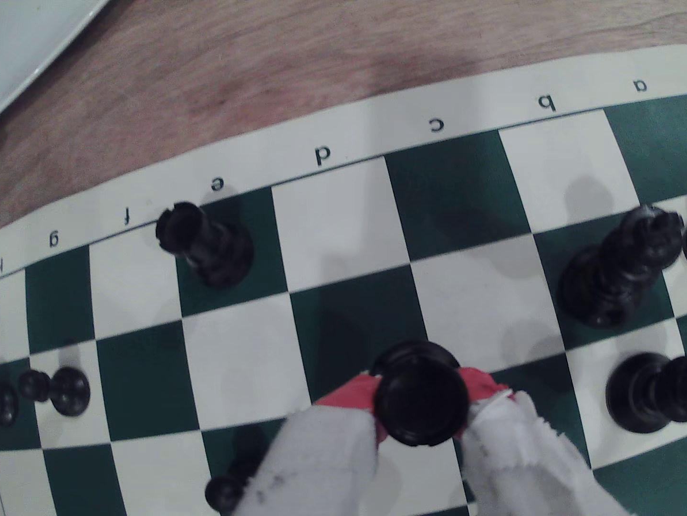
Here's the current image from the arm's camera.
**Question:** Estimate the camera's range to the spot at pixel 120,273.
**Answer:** 0.193m

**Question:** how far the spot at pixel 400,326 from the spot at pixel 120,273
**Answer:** 0.100m

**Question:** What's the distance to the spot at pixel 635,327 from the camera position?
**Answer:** 0.155m

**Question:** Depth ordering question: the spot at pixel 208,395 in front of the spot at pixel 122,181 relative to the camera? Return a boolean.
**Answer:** True

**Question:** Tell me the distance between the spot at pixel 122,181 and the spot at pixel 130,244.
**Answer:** 0.026m

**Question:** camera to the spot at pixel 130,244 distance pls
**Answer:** 0.195m

